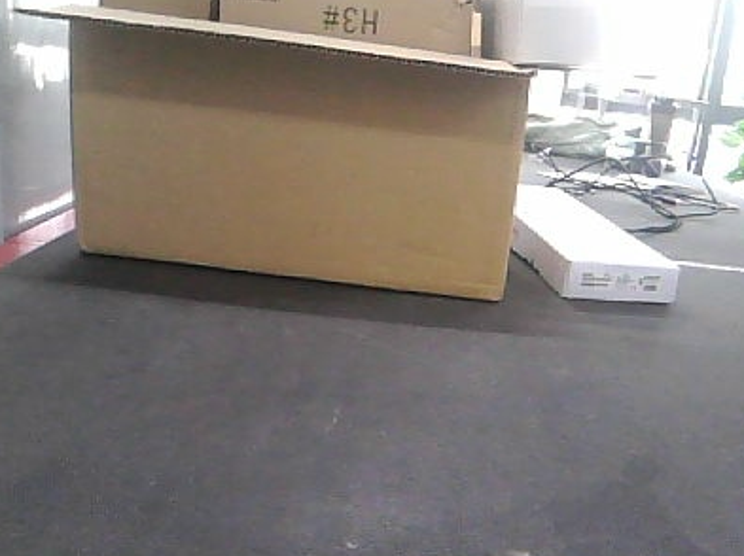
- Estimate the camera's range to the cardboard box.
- The cardboard box sits about 94.1 centimeters away.
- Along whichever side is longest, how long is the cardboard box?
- My estimate is 44.3 centimeters.
